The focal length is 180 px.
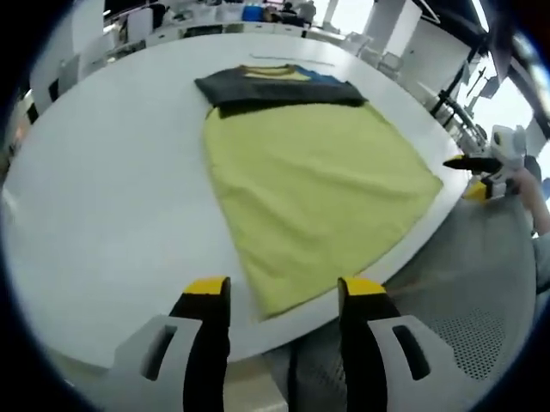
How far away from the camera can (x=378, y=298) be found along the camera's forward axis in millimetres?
73

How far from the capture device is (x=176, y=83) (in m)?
0.265

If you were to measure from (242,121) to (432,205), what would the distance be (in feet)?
1.045

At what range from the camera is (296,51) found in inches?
20.57

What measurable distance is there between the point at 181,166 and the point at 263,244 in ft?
0.391

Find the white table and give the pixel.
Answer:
[103, 197]

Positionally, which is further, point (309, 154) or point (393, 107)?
point (393, 107)

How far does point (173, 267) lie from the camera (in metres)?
0.122

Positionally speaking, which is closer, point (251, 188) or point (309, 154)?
point (251, 188)

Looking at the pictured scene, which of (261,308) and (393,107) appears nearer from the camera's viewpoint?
(261,308)

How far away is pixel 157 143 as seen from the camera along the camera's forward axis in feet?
0.591

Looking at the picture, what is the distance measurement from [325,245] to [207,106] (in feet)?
0.819

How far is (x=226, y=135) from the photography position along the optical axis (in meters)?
0.202

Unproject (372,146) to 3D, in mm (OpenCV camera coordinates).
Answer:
(143, -88, 255)

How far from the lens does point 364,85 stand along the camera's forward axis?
44.2 centimetres

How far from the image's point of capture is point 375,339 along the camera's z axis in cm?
4.7

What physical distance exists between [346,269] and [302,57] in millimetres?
646

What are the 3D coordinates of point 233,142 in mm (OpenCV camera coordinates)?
(-57, -70, 198)

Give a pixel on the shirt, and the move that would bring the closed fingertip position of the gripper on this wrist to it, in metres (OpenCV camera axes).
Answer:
(314, 184), offset (0.036, -0.068, 0.065)
